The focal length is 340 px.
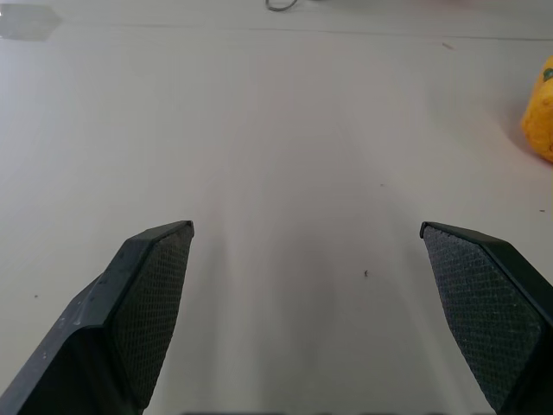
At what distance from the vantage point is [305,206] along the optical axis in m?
0.151

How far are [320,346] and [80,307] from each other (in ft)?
0.254

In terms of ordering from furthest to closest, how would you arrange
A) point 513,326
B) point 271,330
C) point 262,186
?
1. point 262,186
2. point 271,330
3. point 513,326

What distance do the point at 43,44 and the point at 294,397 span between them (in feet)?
0.933

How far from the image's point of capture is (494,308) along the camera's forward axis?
0.222 feet

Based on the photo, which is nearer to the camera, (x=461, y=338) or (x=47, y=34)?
(x=461, y=338)

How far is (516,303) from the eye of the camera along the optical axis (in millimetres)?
62

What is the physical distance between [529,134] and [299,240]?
0.143m

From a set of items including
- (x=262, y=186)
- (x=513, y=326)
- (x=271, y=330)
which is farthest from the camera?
(x=262, y=186)

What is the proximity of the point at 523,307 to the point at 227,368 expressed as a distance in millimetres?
83

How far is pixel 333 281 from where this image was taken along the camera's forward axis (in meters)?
0.128

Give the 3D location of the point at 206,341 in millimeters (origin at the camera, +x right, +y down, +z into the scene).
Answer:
(-23, 44, 113)

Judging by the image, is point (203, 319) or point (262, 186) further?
point (262, 186)

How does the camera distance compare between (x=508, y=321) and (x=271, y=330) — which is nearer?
(x=508, y=321)

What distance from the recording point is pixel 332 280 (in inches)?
5.03

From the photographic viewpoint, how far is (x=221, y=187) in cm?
15.7

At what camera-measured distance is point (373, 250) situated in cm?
13.5

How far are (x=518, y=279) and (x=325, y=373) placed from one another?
0.066 m

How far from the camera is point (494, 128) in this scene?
0.623 feet

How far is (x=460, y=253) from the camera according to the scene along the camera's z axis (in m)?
0.080

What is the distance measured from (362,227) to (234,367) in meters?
0.074

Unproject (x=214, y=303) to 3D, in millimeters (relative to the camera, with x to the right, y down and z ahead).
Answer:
(-22, 34, 122)

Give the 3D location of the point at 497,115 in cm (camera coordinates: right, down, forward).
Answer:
(12.9, -5.5, 19.7)
